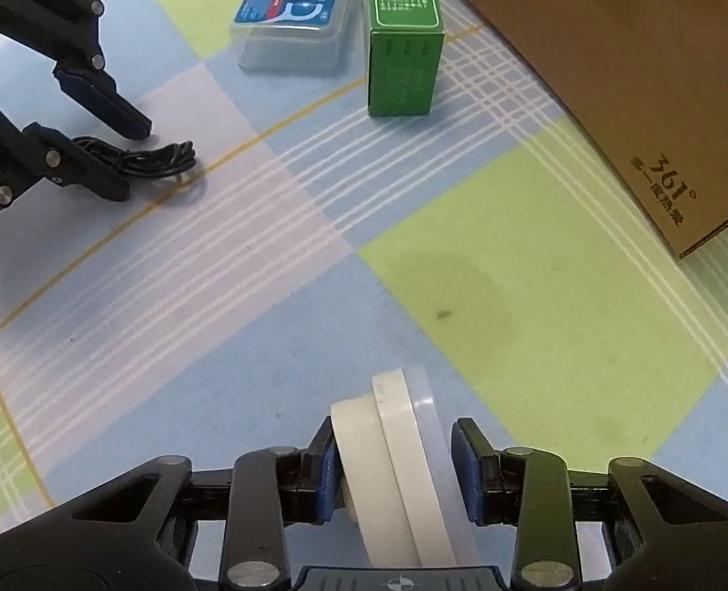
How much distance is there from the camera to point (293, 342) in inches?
7.75

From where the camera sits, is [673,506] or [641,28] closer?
[673,506]

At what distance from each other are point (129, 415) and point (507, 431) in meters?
0.152

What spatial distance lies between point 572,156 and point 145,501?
0.752 feet

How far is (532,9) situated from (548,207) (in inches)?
4.03

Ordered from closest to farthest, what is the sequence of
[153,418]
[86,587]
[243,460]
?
[86,587] → [243,460] → [153,418]

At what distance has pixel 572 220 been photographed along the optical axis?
0.212 meters

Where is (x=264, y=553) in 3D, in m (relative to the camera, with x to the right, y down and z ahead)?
(-0.014, 0.035, 0.062)

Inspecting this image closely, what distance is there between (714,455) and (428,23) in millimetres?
224

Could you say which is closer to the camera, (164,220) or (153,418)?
(153,418)

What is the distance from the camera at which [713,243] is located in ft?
0.681

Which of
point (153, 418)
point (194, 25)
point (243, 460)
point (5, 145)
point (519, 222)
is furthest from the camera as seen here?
point (194, 25)

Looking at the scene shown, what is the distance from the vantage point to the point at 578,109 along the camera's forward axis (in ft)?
0.723

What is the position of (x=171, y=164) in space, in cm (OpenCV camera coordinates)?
(-8.7, -5.9, 21.0)

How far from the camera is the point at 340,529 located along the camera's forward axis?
170 mm

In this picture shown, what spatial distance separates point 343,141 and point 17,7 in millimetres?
162

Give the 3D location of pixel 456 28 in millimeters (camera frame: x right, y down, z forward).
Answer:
(50, -152, 253)

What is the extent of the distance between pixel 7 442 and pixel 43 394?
0.103 feet

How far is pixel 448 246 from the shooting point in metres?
0.209

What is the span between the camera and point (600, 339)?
19.4 centimetres

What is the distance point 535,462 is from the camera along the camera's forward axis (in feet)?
0.293

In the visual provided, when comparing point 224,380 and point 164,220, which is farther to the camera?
point 164,220

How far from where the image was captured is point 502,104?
0.234 metres
